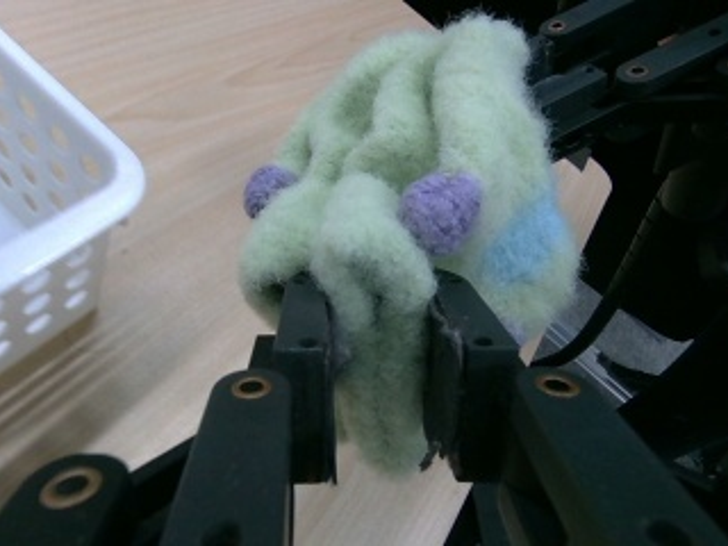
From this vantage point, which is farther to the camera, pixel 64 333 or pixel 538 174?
pixel 64 333

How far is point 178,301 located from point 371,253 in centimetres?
16.0

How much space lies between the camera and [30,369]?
0.174 m

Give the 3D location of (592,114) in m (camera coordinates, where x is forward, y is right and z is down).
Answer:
(0.140, 0.063, -0.044)

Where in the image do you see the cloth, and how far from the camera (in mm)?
(399,240), 81 mm

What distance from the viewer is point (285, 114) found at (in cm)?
32.0

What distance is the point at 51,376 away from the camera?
176 mm

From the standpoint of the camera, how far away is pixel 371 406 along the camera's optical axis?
0.304 ft

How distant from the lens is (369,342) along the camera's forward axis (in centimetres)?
8.9

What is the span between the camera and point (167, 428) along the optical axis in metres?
0.185

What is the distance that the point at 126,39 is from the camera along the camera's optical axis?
0.961 ft

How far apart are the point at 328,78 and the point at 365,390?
322 mm

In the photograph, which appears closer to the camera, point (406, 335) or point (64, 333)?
point (406, 335)

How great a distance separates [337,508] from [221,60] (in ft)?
0.922

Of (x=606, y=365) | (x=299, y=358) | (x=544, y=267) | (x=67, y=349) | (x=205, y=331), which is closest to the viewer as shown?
(x=299, y=358)

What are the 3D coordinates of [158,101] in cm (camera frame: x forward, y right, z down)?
(27.7, -11.9, -9.9)

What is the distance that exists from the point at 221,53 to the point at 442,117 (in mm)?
275

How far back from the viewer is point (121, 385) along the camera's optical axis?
0.610 ft
